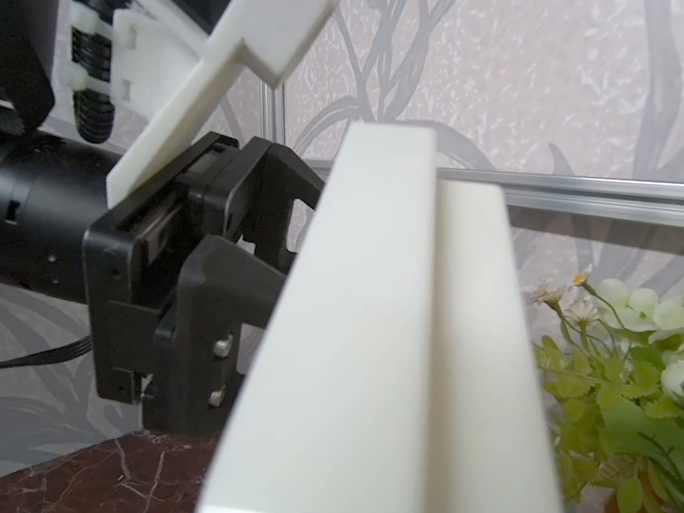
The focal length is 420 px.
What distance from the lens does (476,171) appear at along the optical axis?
0.423 m

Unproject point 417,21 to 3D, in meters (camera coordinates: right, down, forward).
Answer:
(0.095, -0.264, 0.521)

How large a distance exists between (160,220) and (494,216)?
0.104 metres

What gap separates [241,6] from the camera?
121mm

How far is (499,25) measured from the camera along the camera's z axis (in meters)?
0.435

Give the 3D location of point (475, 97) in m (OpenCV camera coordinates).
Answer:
(0.150, -0.163, 0.464)

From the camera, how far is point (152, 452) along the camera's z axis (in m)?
0.625

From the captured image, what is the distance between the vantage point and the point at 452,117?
0.491 metres

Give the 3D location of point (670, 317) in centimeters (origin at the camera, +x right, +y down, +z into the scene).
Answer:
(19.5, 3.3, 22.6)

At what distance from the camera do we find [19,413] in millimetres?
641

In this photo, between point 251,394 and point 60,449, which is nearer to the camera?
point 251,394

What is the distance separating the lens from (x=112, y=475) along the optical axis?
1.902ft

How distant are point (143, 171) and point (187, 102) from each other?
2.5cm

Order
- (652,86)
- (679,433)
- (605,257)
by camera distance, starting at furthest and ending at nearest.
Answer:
(605,257)
(652,86)
(679,433)

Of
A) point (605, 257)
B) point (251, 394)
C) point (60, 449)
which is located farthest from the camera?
point (60, 449)

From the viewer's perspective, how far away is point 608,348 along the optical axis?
0.254m

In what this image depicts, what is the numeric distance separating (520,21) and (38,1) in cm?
40.3

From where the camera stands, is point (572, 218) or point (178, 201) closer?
point (178, 201)

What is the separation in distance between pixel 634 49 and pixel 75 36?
393 millimetres

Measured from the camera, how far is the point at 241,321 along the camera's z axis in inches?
4.85

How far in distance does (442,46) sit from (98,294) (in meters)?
0.475

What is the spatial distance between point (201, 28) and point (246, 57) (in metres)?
0.013
